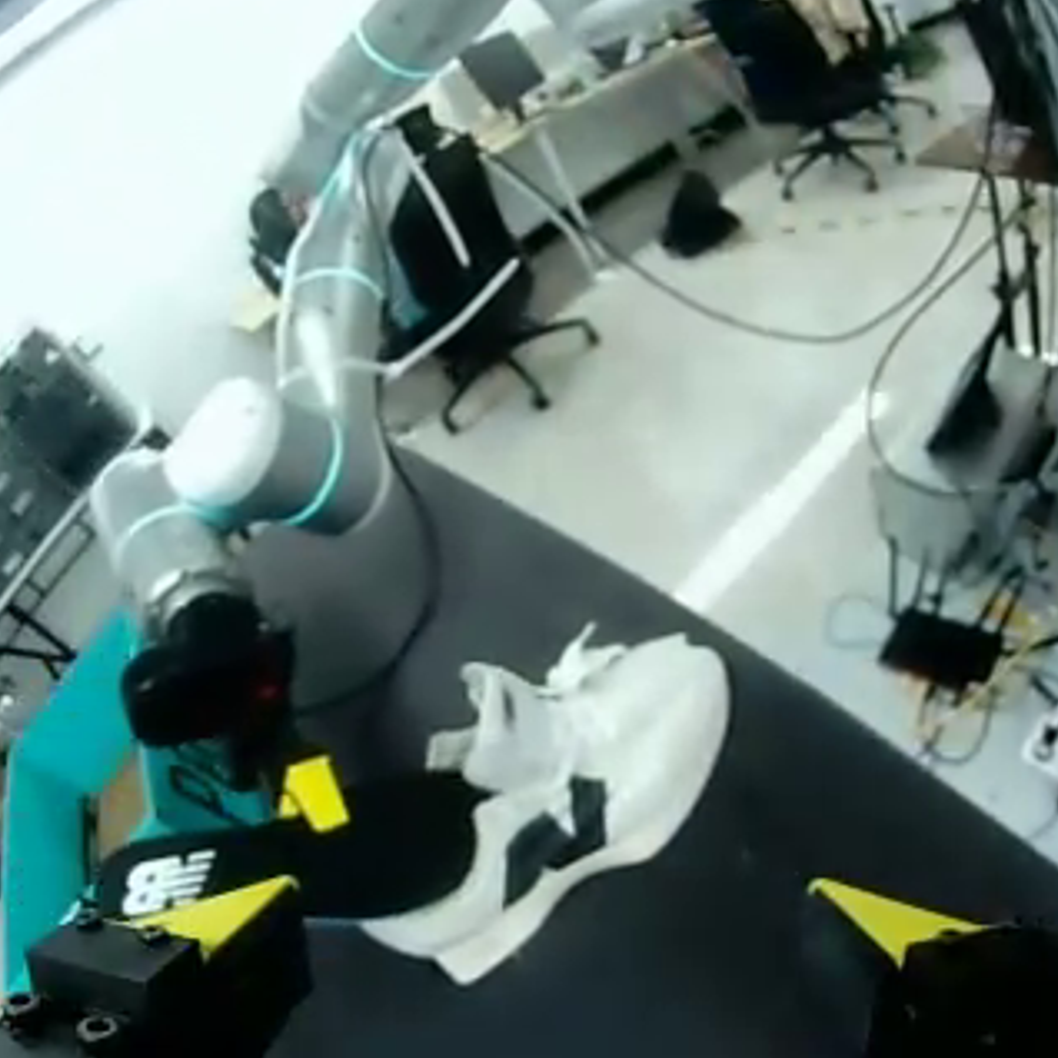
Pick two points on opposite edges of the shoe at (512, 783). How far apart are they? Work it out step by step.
Real size ≈ 16.3 cm
Endpoints: (429, 745), (659, 850)
Apparent size = √((659 - 429)² + (850 - 745)²) = 253 px
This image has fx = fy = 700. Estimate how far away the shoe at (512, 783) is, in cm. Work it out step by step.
Distance from the camera = focal length × real size / apparent size = 700 × 16.3 / 253 = 45.1 cm
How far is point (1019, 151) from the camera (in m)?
0.790
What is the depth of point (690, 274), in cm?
252.8
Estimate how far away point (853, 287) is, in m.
2.008
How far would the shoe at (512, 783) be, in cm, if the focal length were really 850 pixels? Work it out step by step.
Distance from the camera = focal length × real size / apparent size = 850 × 16.3 / 253 = 54.8 cm
